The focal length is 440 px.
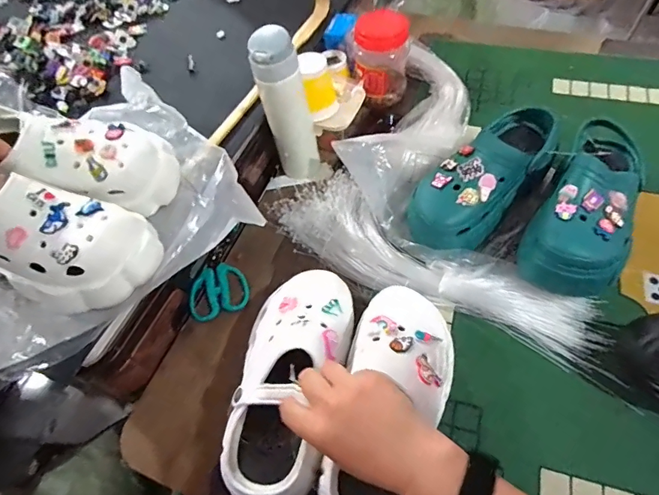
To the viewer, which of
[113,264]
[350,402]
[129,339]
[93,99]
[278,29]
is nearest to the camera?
[350,402]

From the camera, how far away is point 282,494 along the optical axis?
1.378 feet

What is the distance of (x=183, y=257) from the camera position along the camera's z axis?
1.726 ft

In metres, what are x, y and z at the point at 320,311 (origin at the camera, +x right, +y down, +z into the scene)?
(-0.010, 0.071, 0.492)

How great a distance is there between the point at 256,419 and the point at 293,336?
3.62 inches

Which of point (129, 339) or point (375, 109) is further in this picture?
point (375, 109)

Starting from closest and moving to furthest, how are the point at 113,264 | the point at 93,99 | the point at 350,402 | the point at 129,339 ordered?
the point at 350,402 < the point at 113,264 < the point at 129,339 < the point at 93,99

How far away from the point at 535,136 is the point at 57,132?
636 millimetres

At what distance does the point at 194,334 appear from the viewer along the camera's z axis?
594mm

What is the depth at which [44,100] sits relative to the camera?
2.280ft

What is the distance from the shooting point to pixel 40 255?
45.6 centimetres

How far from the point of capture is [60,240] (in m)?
0.455

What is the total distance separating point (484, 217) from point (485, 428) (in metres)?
0.260

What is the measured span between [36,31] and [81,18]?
8.1cm

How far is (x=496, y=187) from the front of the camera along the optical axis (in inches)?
22.29

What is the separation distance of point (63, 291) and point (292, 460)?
29.3 centimetres

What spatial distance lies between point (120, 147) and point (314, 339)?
315 mm

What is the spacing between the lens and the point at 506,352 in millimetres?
537

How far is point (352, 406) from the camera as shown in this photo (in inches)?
13.50

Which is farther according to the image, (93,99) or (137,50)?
(137,50)

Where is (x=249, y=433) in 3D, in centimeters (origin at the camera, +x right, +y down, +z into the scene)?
(-8.1, 18.9, 44.7)

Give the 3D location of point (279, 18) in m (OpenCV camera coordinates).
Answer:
(-0.100, -0.458, 0.882)

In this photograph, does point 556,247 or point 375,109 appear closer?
point 556,247
